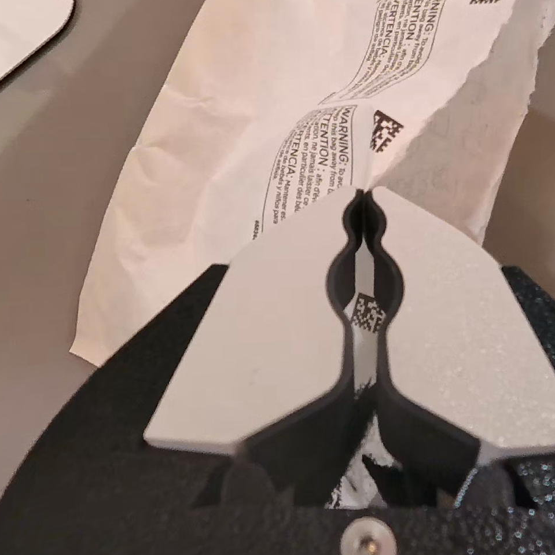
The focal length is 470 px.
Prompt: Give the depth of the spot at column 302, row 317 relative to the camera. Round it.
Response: ~0.09 m.

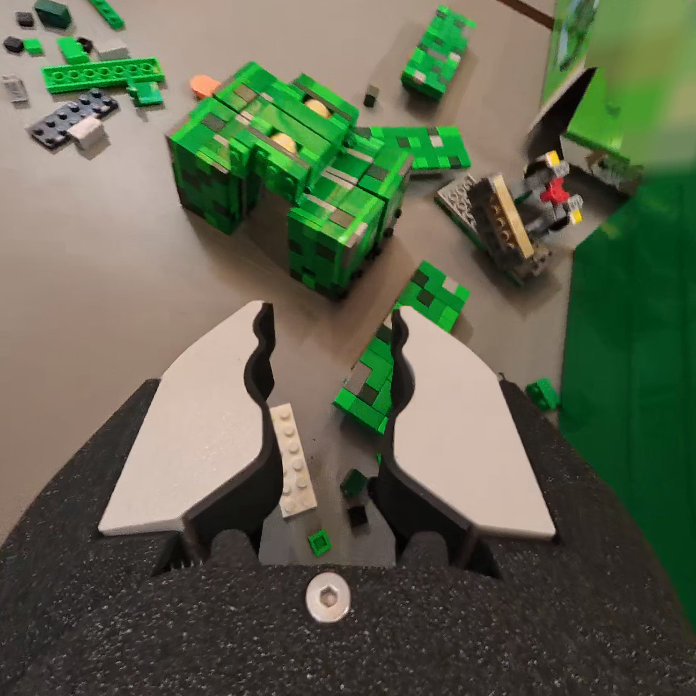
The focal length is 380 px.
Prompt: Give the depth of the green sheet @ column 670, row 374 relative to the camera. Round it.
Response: ~0.16 m.

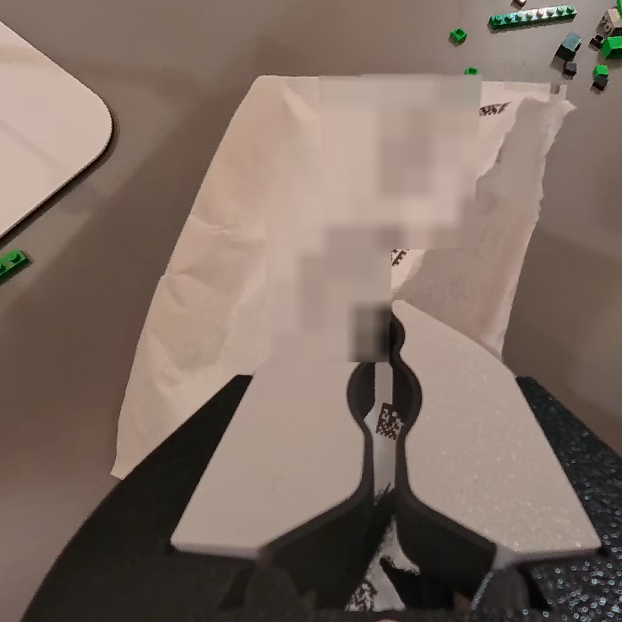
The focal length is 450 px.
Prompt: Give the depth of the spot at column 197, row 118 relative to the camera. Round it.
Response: ~0.28 m.

